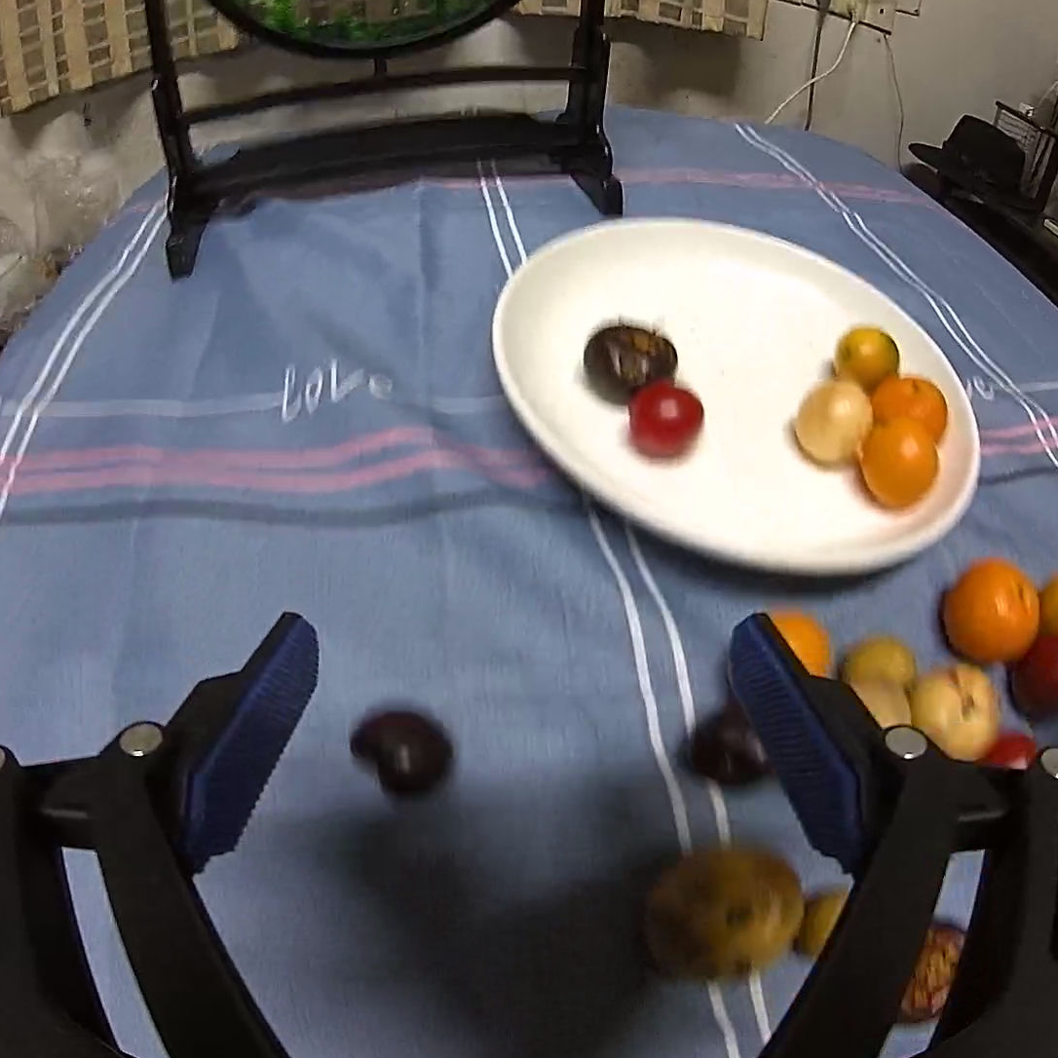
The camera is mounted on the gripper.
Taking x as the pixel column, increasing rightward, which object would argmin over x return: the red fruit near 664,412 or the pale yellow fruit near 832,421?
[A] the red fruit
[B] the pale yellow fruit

A

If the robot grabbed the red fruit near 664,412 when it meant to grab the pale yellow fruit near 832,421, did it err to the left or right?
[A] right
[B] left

B

